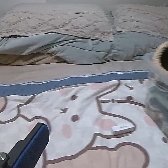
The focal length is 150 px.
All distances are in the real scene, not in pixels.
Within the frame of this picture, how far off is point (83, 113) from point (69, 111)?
1.71 inches

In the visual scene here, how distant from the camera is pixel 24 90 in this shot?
22.33 inches

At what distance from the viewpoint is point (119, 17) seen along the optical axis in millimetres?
892

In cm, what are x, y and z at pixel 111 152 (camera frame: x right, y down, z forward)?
(6.5, 17.5, 35.7)

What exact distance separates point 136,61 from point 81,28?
364mm

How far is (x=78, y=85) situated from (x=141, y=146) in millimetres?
291

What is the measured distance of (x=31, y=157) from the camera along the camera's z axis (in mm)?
85

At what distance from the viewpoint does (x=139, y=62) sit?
81.7 centimetres

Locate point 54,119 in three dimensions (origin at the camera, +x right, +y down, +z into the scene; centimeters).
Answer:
(-9.4, 10.8, 44.9)

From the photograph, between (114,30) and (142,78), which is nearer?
(142,78)

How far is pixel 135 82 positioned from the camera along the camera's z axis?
1.872ft

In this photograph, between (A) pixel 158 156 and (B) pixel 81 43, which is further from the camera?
(B) pixel 81 43

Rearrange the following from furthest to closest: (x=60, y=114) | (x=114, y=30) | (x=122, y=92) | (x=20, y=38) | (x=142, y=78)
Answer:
(x=114, y=30)
(x=20, y=38)
(x=142, y=78)
(x=122, y=92)
(x=60, y=114)

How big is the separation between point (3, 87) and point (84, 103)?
1.168 feet

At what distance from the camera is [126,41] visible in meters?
0.800

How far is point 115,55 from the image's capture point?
80.5 cm

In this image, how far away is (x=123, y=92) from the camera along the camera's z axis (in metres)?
0.539

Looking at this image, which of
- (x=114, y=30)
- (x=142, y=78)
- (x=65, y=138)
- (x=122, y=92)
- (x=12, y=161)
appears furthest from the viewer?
(x=114, y=30)

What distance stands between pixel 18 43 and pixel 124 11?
69.7 centimetres

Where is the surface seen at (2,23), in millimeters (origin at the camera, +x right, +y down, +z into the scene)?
(-474, -327, 717)

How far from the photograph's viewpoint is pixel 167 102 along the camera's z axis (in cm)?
35.4

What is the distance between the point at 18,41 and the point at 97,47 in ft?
1.367

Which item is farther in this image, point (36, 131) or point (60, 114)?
point (60, 114)
